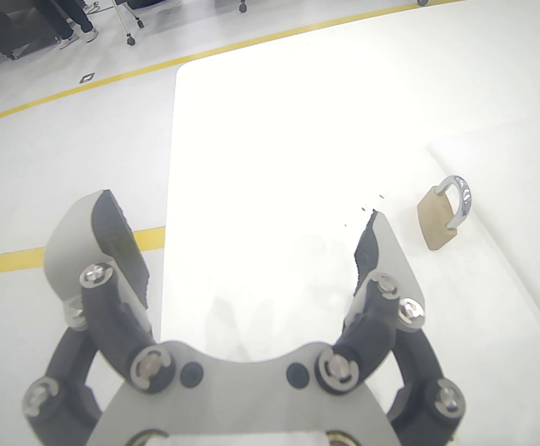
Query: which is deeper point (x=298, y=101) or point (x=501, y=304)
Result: point (x=298, y=101)
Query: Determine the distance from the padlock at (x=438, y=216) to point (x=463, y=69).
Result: 26.4 cm
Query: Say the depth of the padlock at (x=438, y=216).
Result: 21.2 cm
